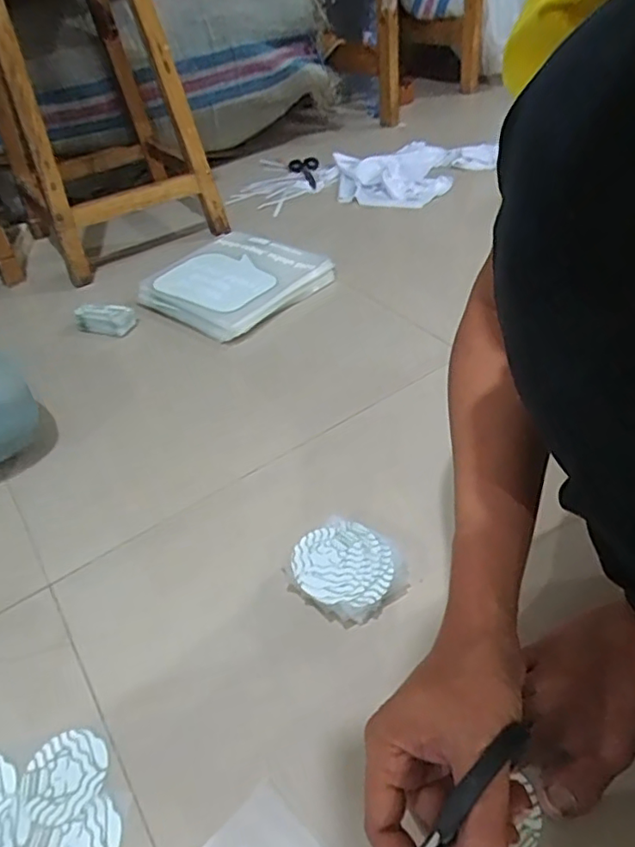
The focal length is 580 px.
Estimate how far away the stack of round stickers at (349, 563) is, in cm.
57.4
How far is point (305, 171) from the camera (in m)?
1.446
